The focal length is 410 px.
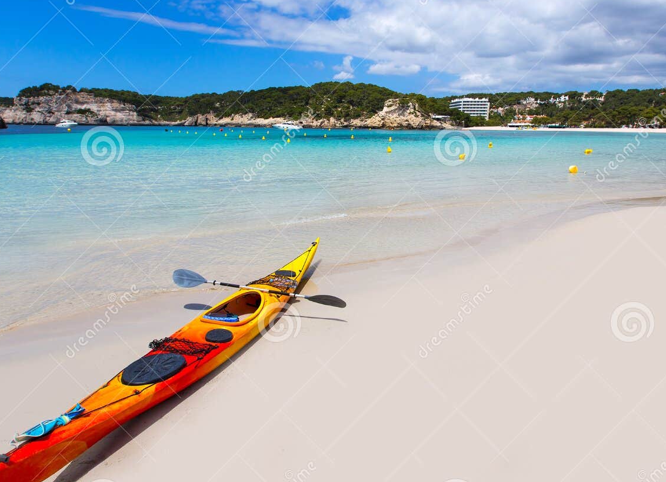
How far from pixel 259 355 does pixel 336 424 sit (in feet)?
6.36

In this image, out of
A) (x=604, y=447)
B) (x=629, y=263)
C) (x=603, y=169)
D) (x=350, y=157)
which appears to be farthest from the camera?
(x=350, y=157)

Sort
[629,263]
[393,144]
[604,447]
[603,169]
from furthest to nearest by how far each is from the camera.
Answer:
[393,144] → [603,169] → [629,263] → [604,447]

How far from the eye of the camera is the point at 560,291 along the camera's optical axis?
711 centimetres

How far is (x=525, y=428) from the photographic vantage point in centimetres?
427

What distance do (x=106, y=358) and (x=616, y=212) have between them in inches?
571

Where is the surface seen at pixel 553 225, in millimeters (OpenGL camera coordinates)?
(6556, 472, -11754)

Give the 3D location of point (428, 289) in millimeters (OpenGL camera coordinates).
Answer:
(1836, -926, -7793)

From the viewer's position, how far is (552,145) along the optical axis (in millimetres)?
54164

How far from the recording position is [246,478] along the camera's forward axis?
410cm

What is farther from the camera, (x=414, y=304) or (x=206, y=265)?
(x=206, y=265)

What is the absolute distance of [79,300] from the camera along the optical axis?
8.17m

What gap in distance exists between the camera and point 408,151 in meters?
44.2

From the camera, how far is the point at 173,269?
961 cm

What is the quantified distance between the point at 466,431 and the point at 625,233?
28.8 feet

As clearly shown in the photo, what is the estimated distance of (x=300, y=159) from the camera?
115 ft

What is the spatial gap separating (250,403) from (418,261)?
215 inches

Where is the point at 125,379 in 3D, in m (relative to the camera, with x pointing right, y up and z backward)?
(-2.32, -1.57, -4.87)

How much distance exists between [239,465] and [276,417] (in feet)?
2.31

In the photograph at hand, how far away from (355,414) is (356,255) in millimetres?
5799

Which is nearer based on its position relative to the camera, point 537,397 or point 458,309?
point 537,397

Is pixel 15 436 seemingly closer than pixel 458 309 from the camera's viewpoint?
Yes

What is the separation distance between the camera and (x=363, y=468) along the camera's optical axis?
4.03 m
